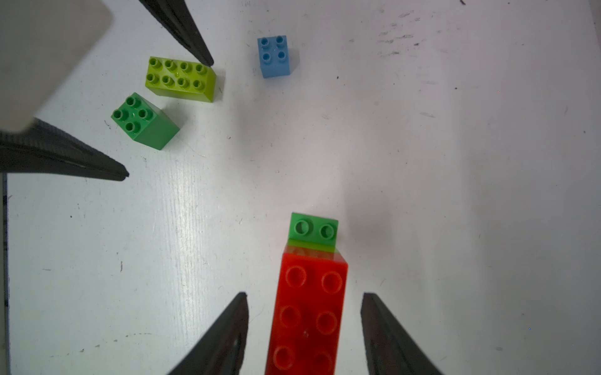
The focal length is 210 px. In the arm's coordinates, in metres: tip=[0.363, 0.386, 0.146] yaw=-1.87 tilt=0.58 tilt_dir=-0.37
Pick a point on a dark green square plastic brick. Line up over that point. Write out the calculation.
Dark green square plastic brick: at (314, 229)
Where the gripper would land: (304, 306)
Gap right in the image: about 0.008 m
Gap up in the image: about 0.029 m
Image right, in the arm's axes = (cos(yaw), sin(yaw)) = (cos(-1.87), sin(-1.87)) = (-0.295, -0.956)
Image up, in the arm's axes = (-sin(yaw), cos(yaw)) = (0.956, -0.295)
Move = gap right * image right + gap up * image up = 0.008 * (-0.295, -0.956) + 0.029 * (0.956, -0.295) = (0.025, -0.016) m
Goal = tip + move = (0.363, 0.386) + (0.025, -0.016) = (0.388, 0.370) m
Length of the move = sqrt(0.025^2 + (-0.016)^2) = 0.030 m
Lined up before the move (within 0.02 m)? 0.030 >= 0.02, so no
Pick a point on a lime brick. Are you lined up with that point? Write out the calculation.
Lime brick: at (182, 80)
Where the gripper would land: (304, 306)
Gap right in the image: about -0.125 m
Gap up in the image: about 0.167 m
Image right, in the arm's axes = (cos(yaw), sin(yaw)) = (cos(-1.87), sin(-1.87)) = (-0.295, -0.956)
Image up, in the arm's axes = (-sin(yaw), cos(yaw)) = (0.956, -0.295)
Move = gap right * image right + gap up * image up = -0.125 * (-0.295, -0.956) + 0.167 * (0.956, -0.295) = (0.197, 0.070) m
Goal = tip + move = (0.363, 0.386) + (0.197, 0.070) = (0.560, 0.456) m
Length of the move = sqrt(0.197^2 + 0.070^2) = 0.209 m
Lined up (within 0.02 m)? 0.209 >= 0.02, so no
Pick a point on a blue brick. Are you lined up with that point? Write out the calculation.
Blue brick: at (274, 60)
Where the gripper would land: (304, 306)
Gap right in the image: about -0.029 m
Gap up in the image: about 0.190 m
Image right, in the arm's axes = (cos(yaw), sin(yaw)) = (cos(-1.87), sin(-1.87)) = (-0.295, -0.956)
Image up, in the arm's axes = (-sin(yaw), cos(yaw)) = (0.956, -0.295)
Move = gap right * image right + gap up * image up = -0.029 * (-0.295, -0.956) + 0.190 * (0.956, -0.295) = (0.190, -0.028) m
Goal = tip + move = (0.363, 0.386) + (0.190, -0.028) = (0.553, 0.358) m
Length of the move = sqrt(0.190^2 + (-0.028)^2) = 0.192 m
Lined up (within 0.02 m)? 0.192 >= 0.02, so no
